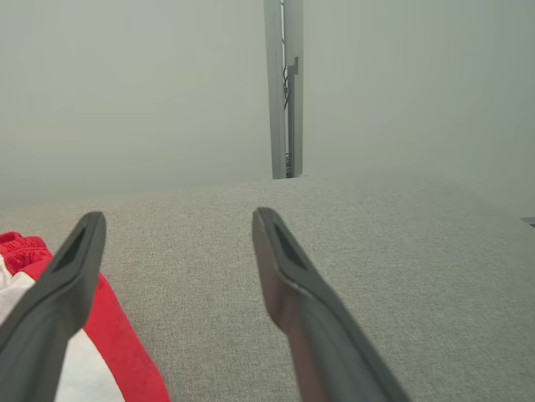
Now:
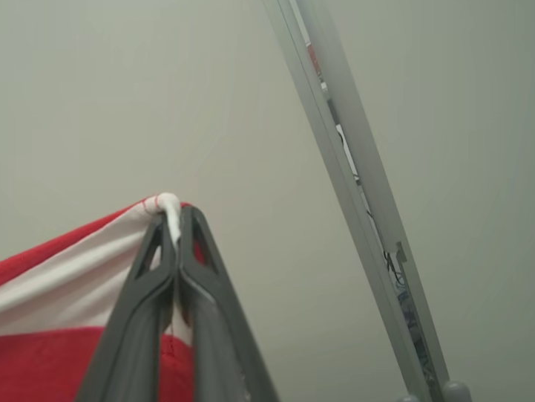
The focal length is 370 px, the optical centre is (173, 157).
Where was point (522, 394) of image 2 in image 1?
[347, 183]
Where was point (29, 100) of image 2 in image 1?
out of view
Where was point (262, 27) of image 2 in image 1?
out of view
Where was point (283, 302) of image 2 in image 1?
[204, 93]
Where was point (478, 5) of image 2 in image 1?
out of view
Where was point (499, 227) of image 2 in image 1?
[363, 59]
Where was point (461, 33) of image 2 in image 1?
out of view
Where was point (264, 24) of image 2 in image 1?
out of view
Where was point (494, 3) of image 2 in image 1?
out of view
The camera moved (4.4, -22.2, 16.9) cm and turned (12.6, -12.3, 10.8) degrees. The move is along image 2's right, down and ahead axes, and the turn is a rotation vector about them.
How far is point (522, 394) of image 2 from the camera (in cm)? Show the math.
Same point in image 1: (347, 183)
Lens distortion: too large to triangulate
Estimated depth ≈ 53.0 cm
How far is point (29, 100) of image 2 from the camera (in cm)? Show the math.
Same point in image 1: out of view, so can't triangulate
Estimated depth ≈ 63.6 cm
